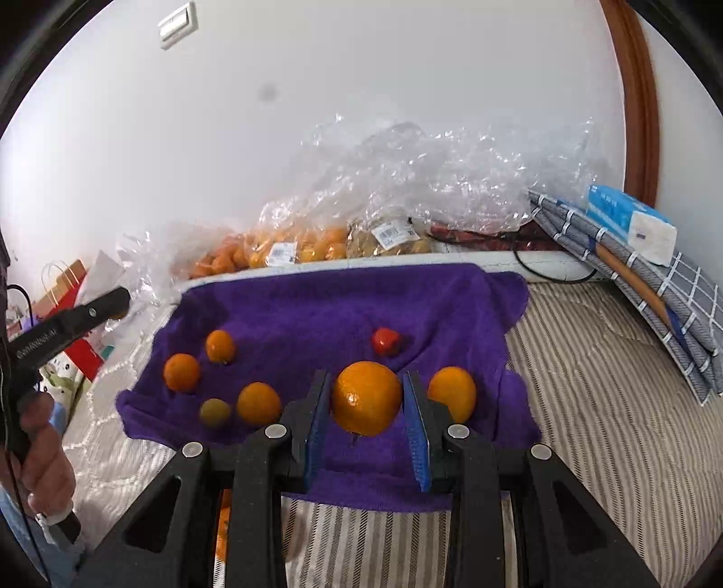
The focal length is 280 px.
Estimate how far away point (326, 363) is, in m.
0.235
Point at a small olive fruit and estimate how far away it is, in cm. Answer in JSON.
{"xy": [216, 410], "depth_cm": 18.7}
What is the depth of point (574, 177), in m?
0.307
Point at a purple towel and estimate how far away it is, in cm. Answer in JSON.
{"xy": [325, 308], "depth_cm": 29.3}
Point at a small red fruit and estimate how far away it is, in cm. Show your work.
Pixel: (386, 340)
Edges: (378, 354), (391, 329)
Size in the image = √((391 - 378)² + (354 - 329)²) = 28 px
Physical size ≈ 2.2 cm
Distance = focal length × physical size / size in the image = 280 × 2.2 / 28 = 22.0 cm
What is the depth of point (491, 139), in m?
0.291
